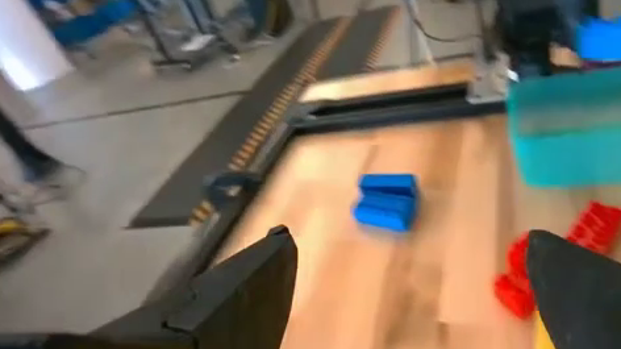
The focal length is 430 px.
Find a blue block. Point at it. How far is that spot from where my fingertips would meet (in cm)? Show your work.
Where the fingertips would meet: pixel (414, 247), depth: about 11.0 cm
Blue block: pixel (384, 210), depth: about 44.9 cm
Ahead = object depth - fingertip depth = 44.9 - 11.0 = 33.9 cm
Right of the fingertips: about 0.0 cm
Down from the fingertips: about 2.0 cm
Total distance = sqrt(ahead^2 + right^2 + down^2) = sqrt(33.9^2 + 0.0^2 + 2.0^2) = 34.0 cm
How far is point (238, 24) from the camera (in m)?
4.235
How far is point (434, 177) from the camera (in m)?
0.508
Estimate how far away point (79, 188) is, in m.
2.678
